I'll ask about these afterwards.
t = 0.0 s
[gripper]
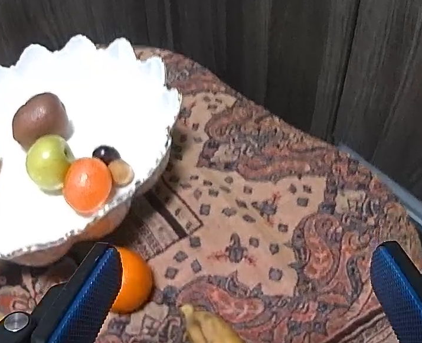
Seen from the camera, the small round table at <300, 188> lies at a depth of 31.6 centimeters.
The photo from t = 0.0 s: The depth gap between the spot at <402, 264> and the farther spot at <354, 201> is 21.0 centimeters.
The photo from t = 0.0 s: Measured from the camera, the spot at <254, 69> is 48.3 centimeters away.
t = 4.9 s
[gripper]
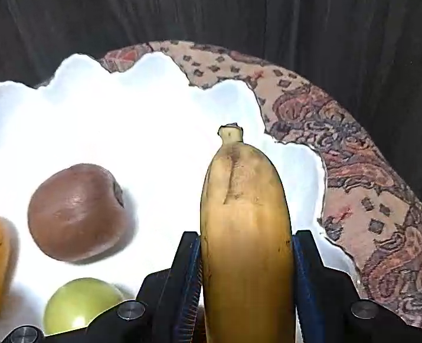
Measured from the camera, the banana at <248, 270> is 10.0 centimeters away.
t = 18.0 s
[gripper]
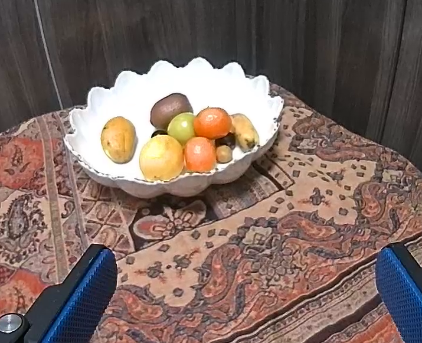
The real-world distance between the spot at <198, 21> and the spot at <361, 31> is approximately 34.7 centimeters.
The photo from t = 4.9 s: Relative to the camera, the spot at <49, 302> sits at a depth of 16.6 centimeters.
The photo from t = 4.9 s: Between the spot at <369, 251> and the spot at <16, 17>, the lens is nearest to the spot at <369, 251>.
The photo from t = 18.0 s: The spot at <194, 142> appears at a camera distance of 43.4 centimeters.
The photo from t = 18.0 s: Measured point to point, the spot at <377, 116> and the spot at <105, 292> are 52.9 centimeters apart.
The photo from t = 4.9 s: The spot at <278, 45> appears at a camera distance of 47.3 centimeters.
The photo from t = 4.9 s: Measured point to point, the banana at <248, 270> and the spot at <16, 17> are 35.9 centimeters apart.
